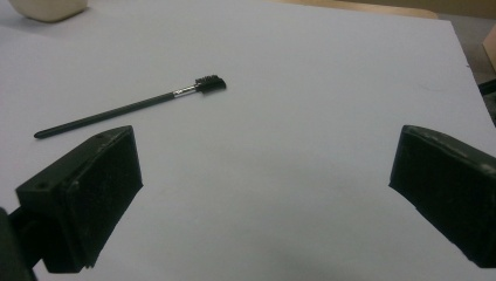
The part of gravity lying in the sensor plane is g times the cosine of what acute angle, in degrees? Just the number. 46
